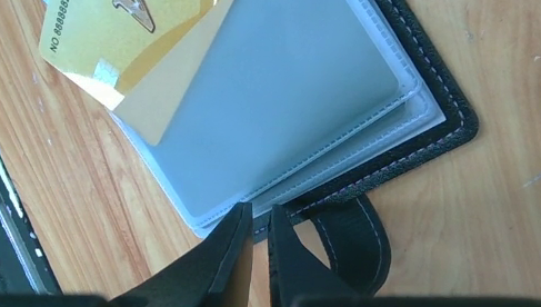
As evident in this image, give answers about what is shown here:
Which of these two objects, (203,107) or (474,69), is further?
(203,107)

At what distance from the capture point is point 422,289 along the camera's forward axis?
0.151m

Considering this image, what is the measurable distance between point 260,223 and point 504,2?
94 millimetres

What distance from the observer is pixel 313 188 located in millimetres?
143

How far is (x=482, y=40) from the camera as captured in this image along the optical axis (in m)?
0.118

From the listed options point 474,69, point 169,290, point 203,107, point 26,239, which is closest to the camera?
point 169,290

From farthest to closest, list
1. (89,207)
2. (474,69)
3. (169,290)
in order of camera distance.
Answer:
(89,207) → (474,69) → (169,290)

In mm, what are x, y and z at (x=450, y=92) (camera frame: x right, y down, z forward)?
(46, -16, 122)

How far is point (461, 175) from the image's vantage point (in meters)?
0.133

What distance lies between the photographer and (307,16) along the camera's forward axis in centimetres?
12.6

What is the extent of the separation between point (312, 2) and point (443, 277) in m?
0.091

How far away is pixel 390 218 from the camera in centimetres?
14.7

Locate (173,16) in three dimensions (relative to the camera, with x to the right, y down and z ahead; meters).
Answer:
(-0.028, -0.039, 0.137)

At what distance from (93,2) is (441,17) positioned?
101mm

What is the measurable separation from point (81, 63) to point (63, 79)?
3.8 cm

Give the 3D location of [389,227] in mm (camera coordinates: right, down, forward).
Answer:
(37, 23, 148)

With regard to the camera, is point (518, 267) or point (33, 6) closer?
point (518, 267)

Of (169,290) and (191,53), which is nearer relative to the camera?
(169,290)

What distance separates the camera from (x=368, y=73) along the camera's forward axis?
125 millimetres

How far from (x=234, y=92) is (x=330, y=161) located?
0.113ft

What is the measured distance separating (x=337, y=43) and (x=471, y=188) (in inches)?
2.17

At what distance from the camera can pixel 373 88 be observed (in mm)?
125

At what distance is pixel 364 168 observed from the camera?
0.135m
